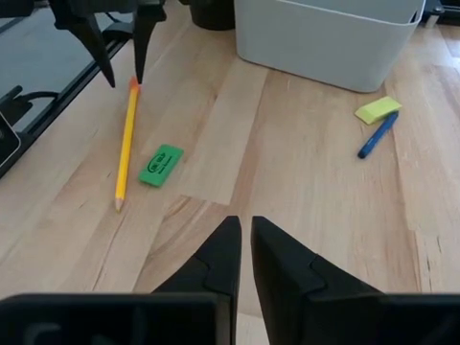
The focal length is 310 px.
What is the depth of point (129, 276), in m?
0.21
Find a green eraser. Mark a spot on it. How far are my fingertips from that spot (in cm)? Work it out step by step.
Where the fingertips would meet: pixel (251, 228), depth ~ 10.9 cm
Green eraser: pixel (161, 165), depth ~ 27.1 cm
Forward = object depth - fingertip depth = 27.1 - 10.9 = 16.2 cm
Right of the fingertips ~ -6.3 cm
Down from the fingertips ~ -2.7 cm
Distance = sqrt(forward**2 + right**2 + down**2) = sqrt(16.2**2 + (-6.3)**2 + (-2.7)**2) = 17.6 cm
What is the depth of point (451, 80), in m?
0.37
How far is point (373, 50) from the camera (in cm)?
31.1
